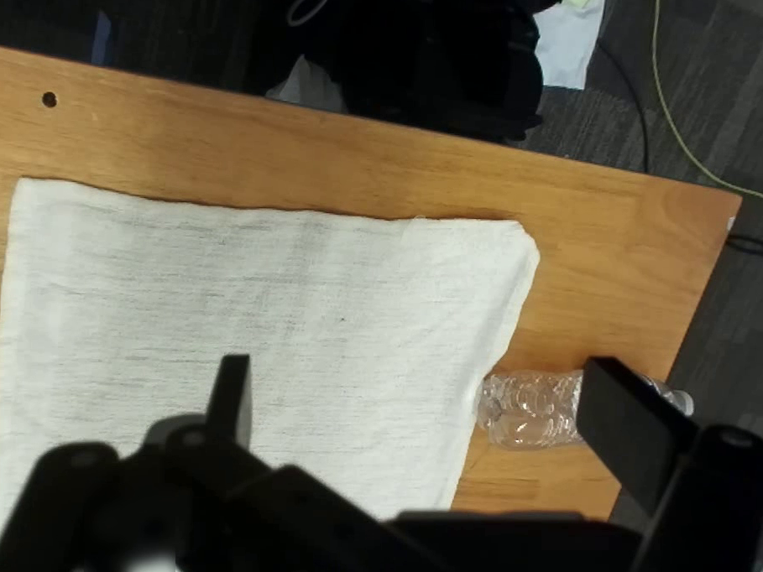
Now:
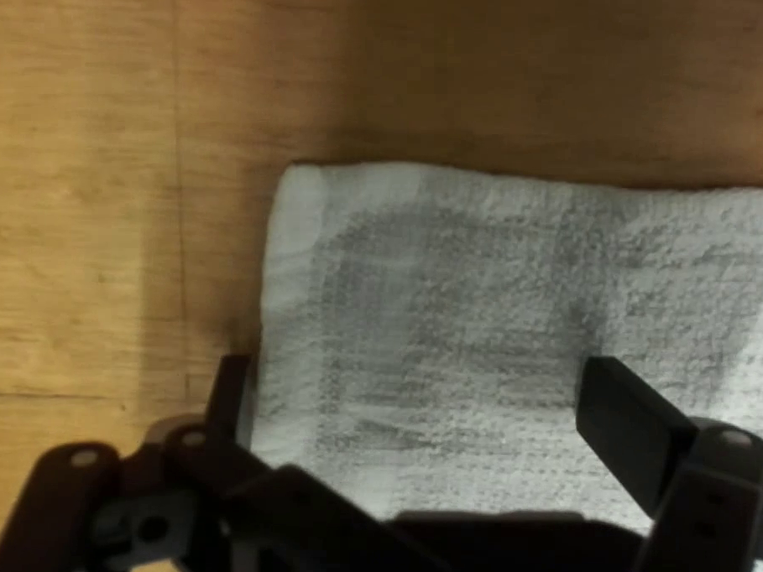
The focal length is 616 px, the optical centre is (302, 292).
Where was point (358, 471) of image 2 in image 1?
[49, 304]
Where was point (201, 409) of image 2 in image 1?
out of view
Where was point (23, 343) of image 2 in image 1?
out of view
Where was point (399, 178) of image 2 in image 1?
[64, 185]
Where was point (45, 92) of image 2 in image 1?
out of view
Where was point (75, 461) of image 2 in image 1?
on the gripper
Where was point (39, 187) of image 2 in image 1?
out of view
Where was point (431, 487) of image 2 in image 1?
[81, 313]
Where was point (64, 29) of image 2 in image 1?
out of view
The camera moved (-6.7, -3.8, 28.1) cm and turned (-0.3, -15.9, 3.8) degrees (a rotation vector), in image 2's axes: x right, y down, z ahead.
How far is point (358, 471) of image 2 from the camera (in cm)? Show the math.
Same point in image 1: (49, 304)
Lens distortion: small
With the camera's turn undone = (49, 304) rotated by (0.3, 15.9, -3.8) degrees = (234, 310)
Shift in y = 310 − 471 = -161 px
Pixels from centre = 310 − 292 = 18 px
Depth = (focal length × move down − pixels from centre × move ahead) / shift = (616 × (-3.8) − 18 × 28.1) / (-161) = (-2340.8 − 505.8) / (-161) = -2846.6 / (-161) = 17.7 cm
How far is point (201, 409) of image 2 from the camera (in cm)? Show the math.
Same point in image 1: out of view, so can't triangulate
Estimated depth ≈ 17.2 cm
